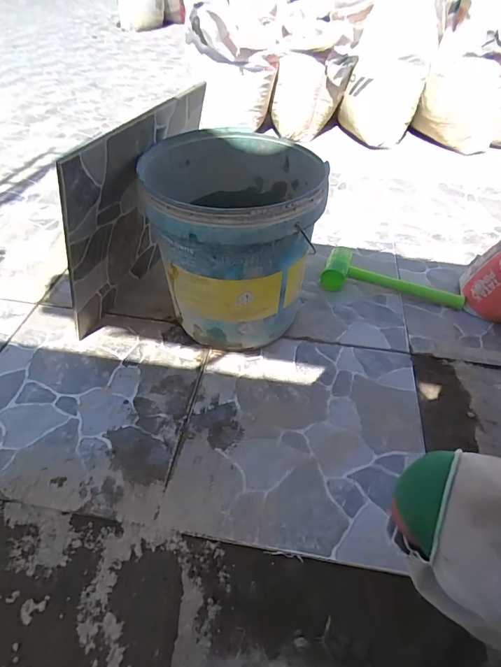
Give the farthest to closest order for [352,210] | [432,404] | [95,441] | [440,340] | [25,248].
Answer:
[352,210] → [25,248] → [440,340] → [432,404] → [95,441]

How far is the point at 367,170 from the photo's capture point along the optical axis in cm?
129.2

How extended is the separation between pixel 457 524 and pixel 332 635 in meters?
0.257

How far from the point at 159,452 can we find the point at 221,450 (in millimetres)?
100

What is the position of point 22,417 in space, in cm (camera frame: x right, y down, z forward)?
(-39.4, 14.4, 67.5)

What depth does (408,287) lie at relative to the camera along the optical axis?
905mm

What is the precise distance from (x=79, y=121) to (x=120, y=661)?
1.665 meters

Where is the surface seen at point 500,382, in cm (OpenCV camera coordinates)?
(48.2, 9.5, 75.4)

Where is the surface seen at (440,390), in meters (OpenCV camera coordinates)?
(0.360, 0.108, 0.740)

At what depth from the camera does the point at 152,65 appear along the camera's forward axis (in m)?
1.929

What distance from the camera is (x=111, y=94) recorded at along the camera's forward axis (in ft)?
5.424

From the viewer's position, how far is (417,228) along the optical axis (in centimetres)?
108.0

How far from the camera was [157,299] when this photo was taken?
0.876 metres

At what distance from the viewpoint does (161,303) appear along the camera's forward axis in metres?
0.867

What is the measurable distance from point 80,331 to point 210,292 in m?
0.311

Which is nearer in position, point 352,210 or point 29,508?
point 29,508

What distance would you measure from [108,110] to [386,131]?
1084mm

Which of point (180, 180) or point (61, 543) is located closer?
point (61, 543)

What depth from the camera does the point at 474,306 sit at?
859 mm

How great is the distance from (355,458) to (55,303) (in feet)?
2.311

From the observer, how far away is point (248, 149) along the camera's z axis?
0.735 meters

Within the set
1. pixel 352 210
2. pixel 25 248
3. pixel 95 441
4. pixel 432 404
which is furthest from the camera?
pixel 352 210

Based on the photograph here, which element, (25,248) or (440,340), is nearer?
(440,340)
